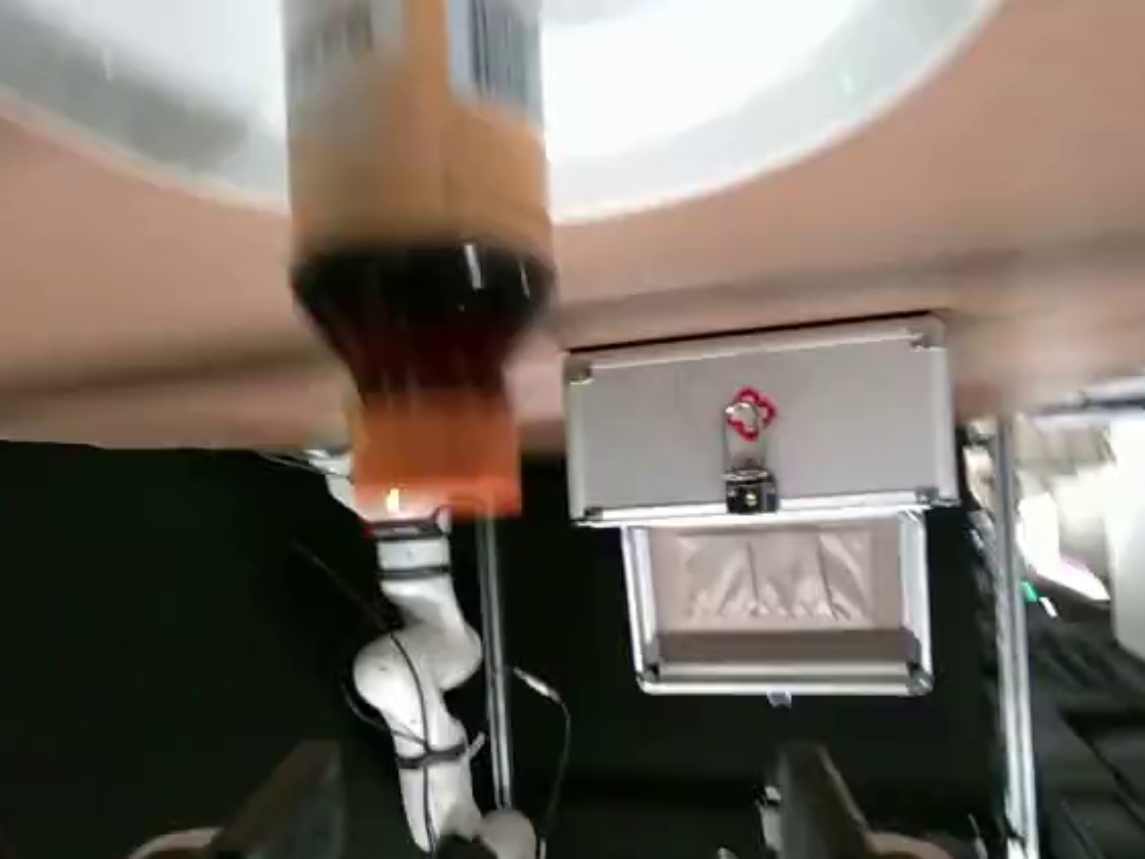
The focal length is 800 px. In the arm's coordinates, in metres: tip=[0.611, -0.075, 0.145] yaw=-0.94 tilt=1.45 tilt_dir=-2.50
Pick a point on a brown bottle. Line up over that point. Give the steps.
Brown bottle: pixel (424, 266)
Where the gripper would land: above the image
Offset right in the image: about -0.011 m
Offset up in the image: about 0.036 m (as if seen from straight overhead; perspective puts the point's pixel below the landing spot)
Image right, in the arm's axes = (cos(yaw), sin(yaw)) = (cos(-0.94), sin(-0.94)) = (0.590, -0.808)
Image up, in the arm's axes = (-sin(yaw), cos(yaw)) = (0.808, 0.590)
Move = offset right * image right + offset up * image up = -0.011 * (0.590, -0.808) + 0.036 * (0.808, 0.590) = (0.023, 0.030) m
Goal = tip + move = (0.611, -0.075) + (0.023, 0.030) = (0.634, -0.045) m
Length of the move = sqrt(0.023^2 + 0.030^2) = 0.038 m
Lined up to begin with (within 0.02 m)? 0.038 >= 0.02, so no
